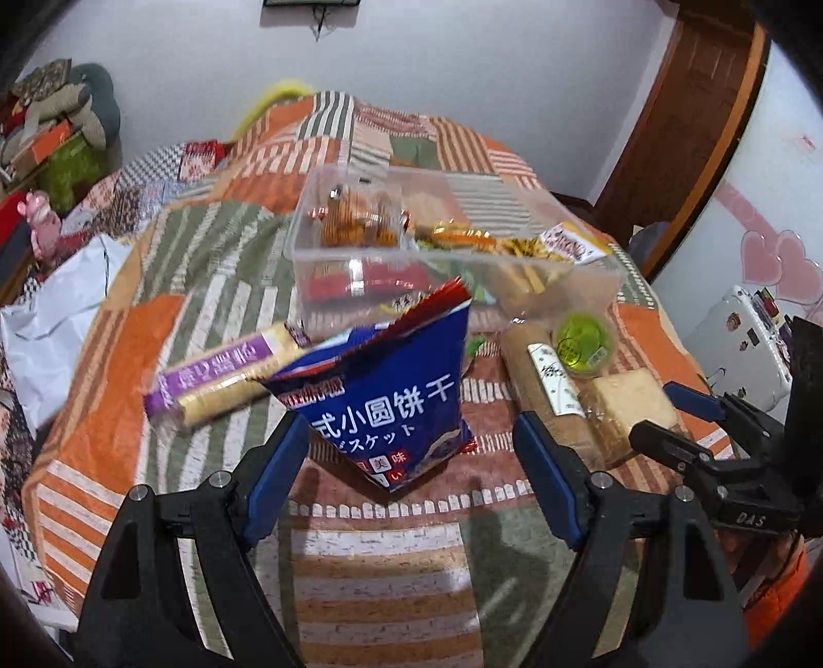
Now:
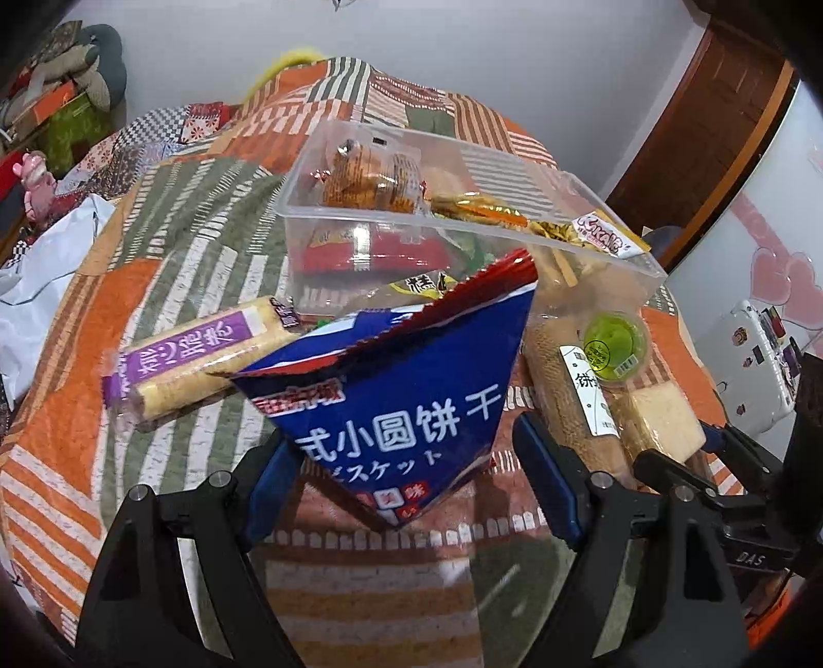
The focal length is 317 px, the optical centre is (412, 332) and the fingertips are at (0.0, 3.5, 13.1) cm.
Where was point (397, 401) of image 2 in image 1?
[380, 390]
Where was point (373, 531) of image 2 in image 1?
[377, 503]
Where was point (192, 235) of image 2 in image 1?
[210, 273]
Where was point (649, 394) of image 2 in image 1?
[618, 380]
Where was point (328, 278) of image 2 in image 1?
[331, 304]
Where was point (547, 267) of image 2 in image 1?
[517, 279]
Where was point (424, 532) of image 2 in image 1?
[419, 502]
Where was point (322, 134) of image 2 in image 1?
[315, 179]
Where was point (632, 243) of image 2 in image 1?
[595, 248]
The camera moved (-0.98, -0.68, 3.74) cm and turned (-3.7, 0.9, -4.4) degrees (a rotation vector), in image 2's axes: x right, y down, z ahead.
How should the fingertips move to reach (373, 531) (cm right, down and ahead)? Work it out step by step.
Match in image 1: (377, 503)
Lens distortion: too large to triangulate
Depth ≈ 11.3 cm
Right of the camera ≈ -1.6 cm
Down from the camera ≈ 8.4 cm
From the fingertips = (right, down, depth) - fingertips = (-1.6, 8.4, 11.3) - (0.0, 3.5, 13.1) = (-1.6, 4.9, -1.8) cm
Would the fingertips close on that exact spot? no
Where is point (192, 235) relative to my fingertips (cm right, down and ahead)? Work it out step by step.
Match in image 1: (210, 273)
Lens distortion: too large to triangulate
Depth ≈ 18.2 cm
Right of the camera ≈ -16.0 cm
Down from the camera ≈ -7.1 cm
From the fingertips = (right, down, depth) - fingertips = (-16.0, -7.1, 18.2) - (0.0, 3.5, 13.1) = (-16.0, -10.6, 5.1) cm
Would the fingertips close on that exact spot? no
